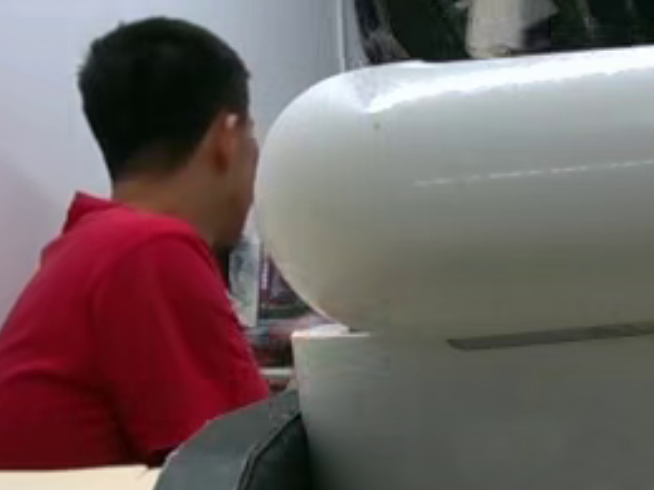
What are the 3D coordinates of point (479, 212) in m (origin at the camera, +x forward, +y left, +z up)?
(0.075, -0.011, 0.002)

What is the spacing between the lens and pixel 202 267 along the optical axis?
3.363 feet

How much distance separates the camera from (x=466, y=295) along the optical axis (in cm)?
7.7

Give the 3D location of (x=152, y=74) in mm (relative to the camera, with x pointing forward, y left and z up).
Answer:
(1078, 175, 173)

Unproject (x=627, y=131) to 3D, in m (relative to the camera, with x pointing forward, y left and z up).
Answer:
(0.074, -0.023, 0.009)

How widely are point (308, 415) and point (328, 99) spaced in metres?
0.029

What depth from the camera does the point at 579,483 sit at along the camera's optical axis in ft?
0.272

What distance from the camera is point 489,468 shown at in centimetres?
8.4

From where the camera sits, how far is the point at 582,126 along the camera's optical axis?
0.244 feet

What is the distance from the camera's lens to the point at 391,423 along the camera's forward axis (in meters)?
0.086

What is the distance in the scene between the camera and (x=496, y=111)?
3.01 inches

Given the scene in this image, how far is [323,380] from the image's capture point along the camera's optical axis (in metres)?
0.089

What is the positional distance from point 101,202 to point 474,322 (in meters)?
1.052

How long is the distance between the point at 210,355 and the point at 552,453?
3.069 ft

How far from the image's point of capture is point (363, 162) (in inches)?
3.02

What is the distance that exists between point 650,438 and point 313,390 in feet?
0.100

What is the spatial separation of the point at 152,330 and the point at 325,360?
3.006 feet
